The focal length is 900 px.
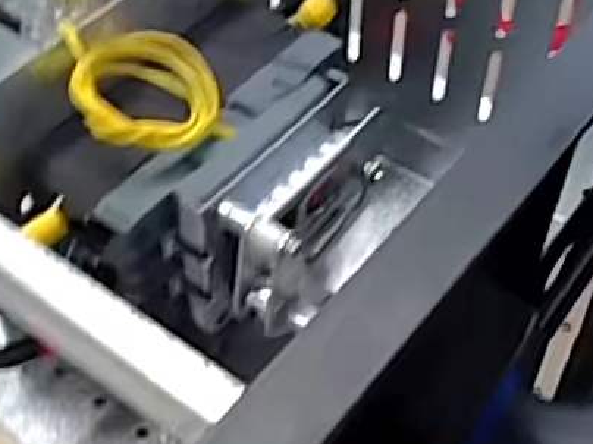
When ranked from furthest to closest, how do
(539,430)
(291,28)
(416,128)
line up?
1. (416,128)
2. (291,28)
3. (539,430)

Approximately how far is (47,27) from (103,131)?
0.492 ft

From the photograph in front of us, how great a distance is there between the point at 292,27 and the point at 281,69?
0.038 m

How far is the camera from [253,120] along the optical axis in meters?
0.345

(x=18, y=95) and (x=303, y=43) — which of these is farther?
(x=303, y=43)

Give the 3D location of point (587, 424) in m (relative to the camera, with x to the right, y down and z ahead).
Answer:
(0.092, 0.064, 0.290)

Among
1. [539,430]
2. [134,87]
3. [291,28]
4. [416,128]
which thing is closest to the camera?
[539,430]

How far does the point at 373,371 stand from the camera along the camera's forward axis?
20.3 centimetres

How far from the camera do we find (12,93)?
33.1cm

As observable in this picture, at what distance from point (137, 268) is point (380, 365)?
5.75 inches

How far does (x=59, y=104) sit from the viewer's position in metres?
0.335

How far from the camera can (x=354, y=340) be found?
20.8cm

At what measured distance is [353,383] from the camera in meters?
0.202

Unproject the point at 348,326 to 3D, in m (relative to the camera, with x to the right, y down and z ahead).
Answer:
(0.012, 0.024, 0.211)

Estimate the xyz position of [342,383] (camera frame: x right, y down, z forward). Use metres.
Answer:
(0.010, 0.036, 0.202)

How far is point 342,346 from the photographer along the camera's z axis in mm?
207

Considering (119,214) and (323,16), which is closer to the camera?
(119,214)

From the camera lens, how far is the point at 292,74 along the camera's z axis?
1.171 ft

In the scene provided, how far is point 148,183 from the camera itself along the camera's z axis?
0.322 metres

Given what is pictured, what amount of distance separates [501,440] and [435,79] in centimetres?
20.6

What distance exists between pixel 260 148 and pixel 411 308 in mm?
137

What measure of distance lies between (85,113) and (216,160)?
0.164ft
